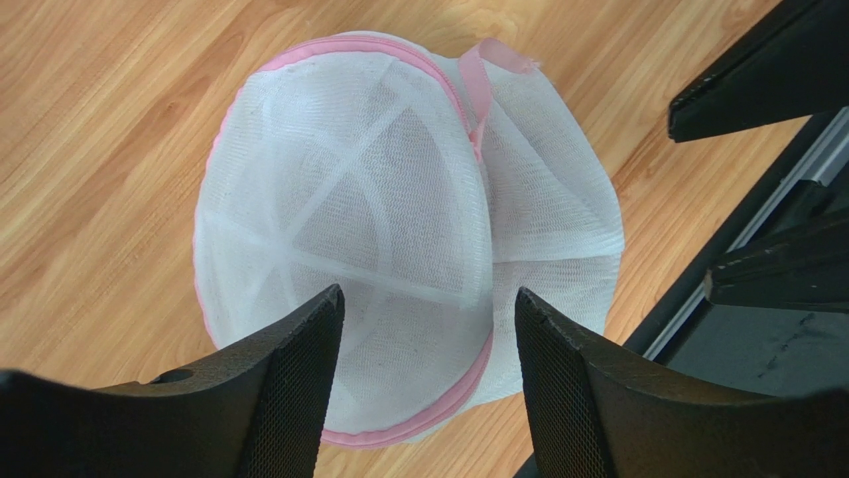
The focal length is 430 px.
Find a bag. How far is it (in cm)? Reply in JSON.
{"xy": [398, 219], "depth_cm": 14.4}
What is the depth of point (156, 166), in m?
0.21
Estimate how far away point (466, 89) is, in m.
0.16
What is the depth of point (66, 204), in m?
0.21
